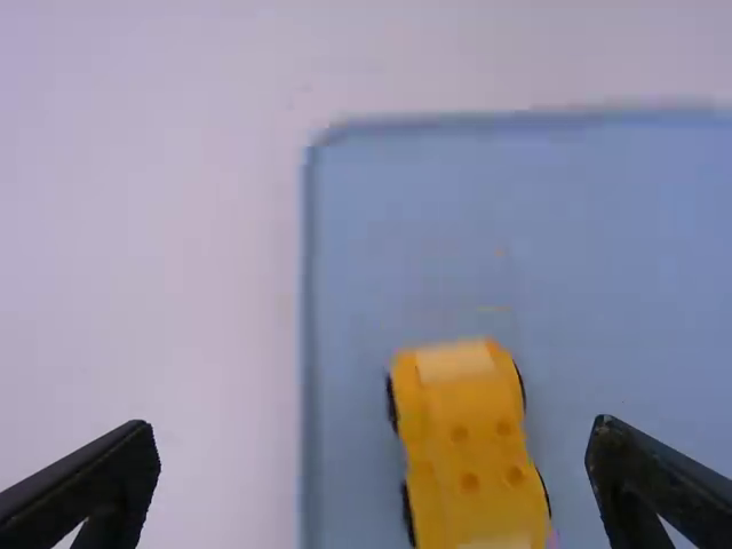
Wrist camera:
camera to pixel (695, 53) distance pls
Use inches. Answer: roughly 11.5 inches
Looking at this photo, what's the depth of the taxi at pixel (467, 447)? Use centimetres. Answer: roughly 16.5 centimetres
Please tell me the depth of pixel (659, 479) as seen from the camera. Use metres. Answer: roughly 0.072 metres
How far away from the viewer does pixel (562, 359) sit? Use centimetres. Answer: roughly 23.2 centimetres
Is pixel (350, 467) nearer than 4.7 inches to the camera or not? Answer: no
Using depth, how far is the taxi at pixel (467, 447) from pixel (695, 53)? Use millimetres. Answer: roughly 303 millimetres
